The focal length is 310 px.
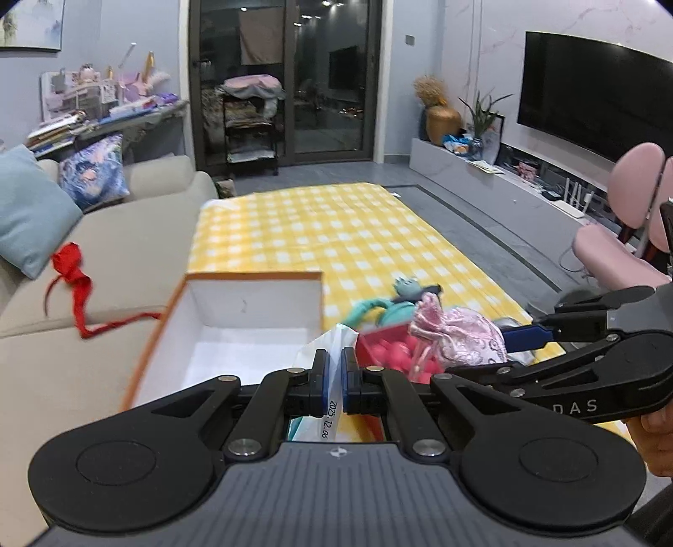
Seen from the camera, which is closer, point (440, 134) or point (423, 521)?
point (423, 521)

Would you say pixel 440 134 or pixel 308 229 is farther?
pixel 440 134

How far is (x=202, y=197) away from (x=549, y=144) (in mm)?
2014

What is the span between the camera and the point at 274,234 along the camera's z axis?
77.3 centimetres

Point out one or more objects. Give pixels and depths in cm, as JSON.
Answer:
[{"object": "pouch", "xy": [459, 337], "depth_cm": 18.1}]

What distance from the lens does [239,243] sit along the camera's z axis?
731 millimetres

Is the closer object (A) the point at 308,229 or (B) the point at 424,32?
(A) the point at 308,229

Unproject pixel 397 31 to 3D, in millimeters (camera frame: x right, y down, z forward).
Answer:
(526, -2240, 2120)

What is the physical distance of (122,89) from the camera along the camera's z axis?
1.47 m

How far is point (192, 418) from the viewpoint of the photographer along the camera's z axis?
65 mm

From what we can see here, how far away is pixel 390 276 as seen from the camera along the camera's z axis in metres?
0.65

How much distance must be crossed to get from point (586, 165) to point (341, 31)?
226.3 cm

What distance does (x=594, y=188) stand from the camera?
1.33 meters

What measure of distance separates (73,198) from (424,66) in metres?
2.89

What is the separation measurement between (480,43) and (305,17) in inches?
58.13

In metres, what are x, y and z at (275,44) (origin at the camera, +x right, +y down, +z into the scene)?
(-0.526, -1.981, 2.046)

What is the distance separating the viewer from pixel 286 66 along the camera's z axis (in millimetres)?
2160

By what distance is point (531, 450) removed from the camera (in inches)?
1.97
